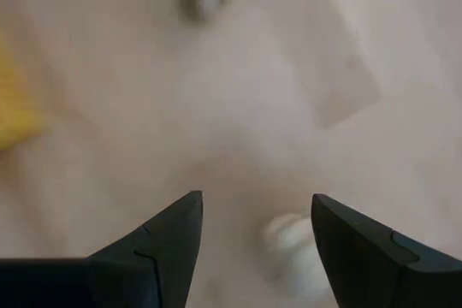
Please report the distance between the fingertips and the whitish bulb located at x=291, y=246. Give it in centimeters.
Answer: roughly 9.1cm
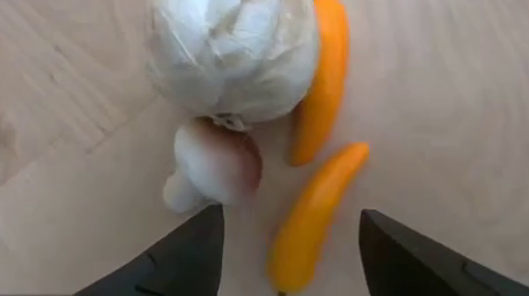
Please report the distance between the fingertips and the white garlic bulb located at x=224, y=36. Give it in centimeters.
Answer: roughly 5.8cm
